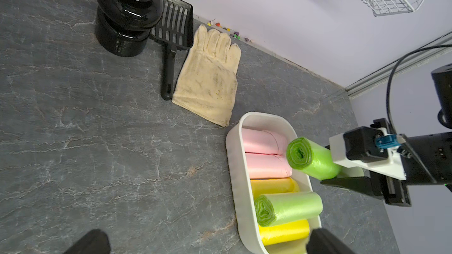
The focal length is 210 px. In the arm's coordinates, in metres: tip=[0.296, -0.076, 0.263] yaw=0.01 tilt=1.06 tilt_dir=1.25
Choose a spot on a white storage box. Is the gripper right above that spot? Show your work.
White storage box: at (233, 169)
Spot straight below the gripper: (109, 242)
Error right in the image ≈ 0.194 m
Error up in the image ≈ 0.115 m
Image right, in the arm's axes = (cos(yaw), sin(yaw)) = (cos(0.01), sin(0.01)) = (1.000, 0.010)
Image up, in the arm's axes = (-sin(yaw), cos(yaw)) = (-0.010, 1.000)
Move = error right × image right + error up × image up = 0.194 × (1.000, 0.010) + 0.115 × (-0.010, 1.000) = (0.193, 0.117) m
Goal = tip + move = (0.296, -0.076) + (0.193, 0.117) = (0.489, 0.041) m
Length of the move = √(0.193² + 0.117²) = 0.226 m
Lined up (within 0.02 m)? 0.226 ≥ 0.02, so no
